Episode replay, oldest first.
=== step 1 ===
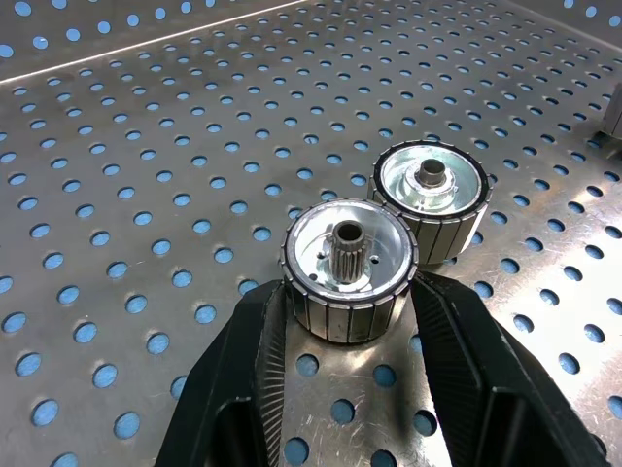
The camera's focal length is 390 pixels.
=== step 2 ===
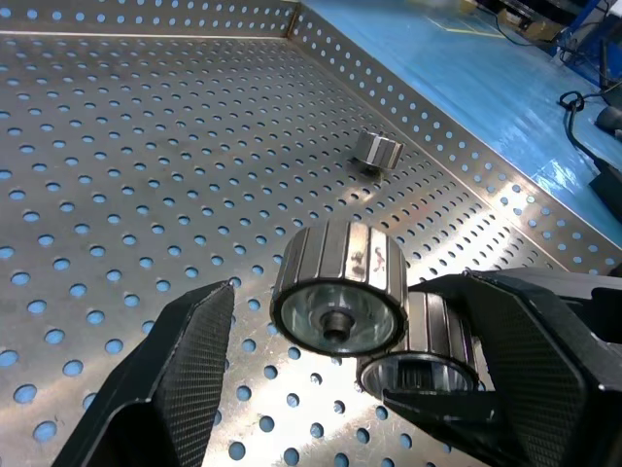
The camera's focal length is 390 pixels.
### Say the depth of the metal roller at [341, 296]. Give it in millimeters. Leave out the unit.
90

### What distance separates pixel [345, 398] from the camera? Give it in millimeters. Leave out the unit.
175

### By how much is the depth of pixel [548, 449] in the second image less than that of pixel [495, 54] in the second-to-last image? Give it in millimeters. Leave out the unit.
155

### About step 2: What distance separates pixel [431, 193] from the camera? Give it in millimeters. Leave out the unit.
327

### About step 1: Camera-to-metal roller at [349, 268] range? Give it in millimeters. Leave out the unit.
107

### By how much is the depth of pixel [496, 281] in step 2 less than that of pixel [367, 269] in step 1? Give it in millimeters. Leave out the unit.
22

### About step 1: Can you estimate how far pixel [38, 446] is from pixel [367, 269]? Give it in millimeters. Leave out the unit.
96

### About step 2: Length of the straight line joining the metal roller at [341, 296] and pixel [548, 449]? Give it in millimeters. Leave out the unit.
48

